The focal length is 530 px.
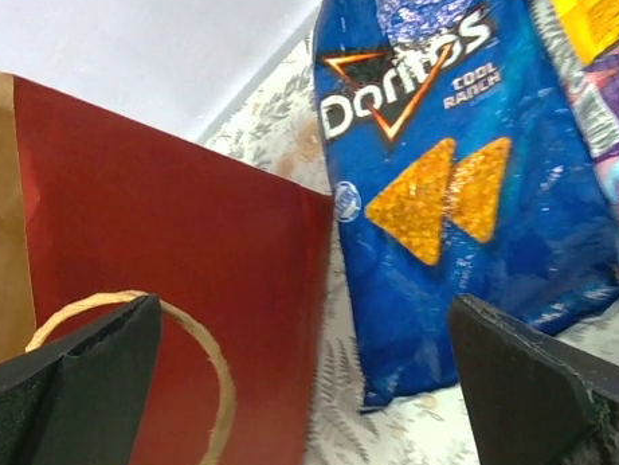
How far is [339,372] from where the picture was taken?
38.7 centimetres

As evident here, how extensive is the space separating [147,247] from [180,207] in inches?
1.27

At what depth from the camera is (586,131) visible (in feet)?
0.86

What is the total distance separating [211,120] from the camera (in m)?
0.62

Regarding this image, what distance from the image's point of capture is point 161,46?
1.723ft

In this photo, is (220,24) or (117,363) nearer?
(117,363)

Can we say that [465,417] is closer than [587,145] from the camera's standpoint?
No

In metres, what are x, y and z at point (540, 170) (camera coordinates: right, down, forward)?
(0.122, -0.033, 0.278)

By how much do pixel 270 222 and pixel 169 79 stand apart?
28.5 centimetres

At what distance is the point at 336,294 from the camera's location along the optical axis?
405 millimetres

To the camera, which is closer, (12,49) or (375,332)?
(375,332)

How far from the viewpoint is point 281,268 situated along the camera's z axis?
0.37 metres

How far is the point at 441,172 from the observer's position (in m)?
0.32

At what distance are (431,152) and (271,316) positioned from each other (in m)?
0.15

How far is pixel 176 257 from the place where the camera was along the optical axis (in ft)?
1.00

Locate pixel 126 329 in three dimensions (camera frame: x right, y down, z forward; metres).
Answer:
(-0.043, 0.023, 0.122)

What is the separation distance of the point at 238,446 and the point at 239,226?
0.14 meters

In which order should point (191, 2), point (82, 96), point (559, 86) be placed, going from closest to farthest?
point (559, 86)
point (191, 2)
point (82, 96)

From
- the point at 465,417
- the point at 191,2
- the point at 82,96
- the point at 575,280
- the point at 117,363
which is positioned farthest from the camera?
the point at 82,96

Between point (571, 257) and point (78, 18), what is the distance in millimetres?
455

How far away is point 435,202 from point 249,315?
0.460 ft

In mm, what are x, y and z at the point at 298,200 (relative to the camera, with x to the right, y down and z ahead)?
(-8, -23, 387)

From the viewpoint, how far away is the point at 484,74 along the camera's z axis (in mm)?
316
